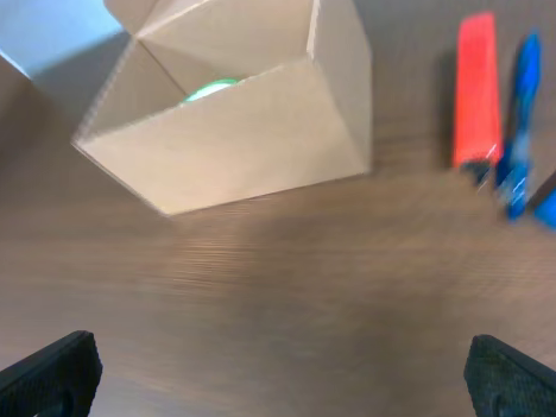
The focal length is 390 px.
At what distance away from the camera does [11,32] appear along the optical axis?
32.22 inches

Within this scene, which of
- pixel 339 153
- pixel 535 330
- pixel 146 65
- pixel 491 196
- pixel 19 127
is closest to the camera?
pixel 535 330

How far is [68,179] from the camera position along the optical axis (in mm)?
493

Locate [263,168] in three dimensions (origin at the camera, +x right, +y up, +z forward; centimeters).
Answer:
(-1.0, 2.8, 27.3)

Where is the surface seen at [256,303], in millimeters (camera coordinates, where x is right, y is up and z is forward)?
(-14, -62, 252)

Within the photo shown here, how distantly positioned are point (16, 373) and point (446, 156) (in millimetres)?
240

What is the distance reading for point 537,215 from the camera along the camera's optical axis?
190 mm

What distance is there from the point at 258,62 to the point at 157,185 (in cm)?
14.7

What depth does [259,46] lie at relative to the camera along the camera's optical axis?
34.2 cm

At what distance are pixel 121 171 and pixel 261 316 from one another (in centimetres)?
15.8

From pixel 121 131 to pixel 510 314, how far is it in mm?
247

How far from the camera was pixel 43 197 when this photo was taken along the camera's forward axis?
499 mm

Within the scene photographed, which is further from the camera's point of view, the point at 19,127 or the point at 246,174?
the point at 19,127

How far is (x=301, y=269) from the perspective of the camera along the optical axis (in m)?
0.249

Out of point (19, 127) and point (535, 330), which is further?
point (19, 127)

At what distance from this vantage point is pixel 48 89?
767 mm

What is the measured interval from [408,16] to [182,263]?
0.951 feet

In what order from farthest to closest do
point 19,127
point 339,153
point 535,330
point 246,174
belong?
point 19,127 > point 246,174 > point 339,153 > point 535,330

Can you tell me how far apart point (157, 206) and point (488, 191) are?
0.257 m

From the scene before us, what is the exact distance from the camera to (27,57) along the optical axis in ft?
2.840

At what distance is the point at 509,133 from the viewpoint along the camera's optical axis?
0.229m

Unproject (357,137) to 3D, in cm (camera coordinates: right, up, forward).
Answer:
(5.1, 4.6, 24.7)

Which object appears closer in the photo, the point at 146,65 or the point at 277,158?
the point at 277,158
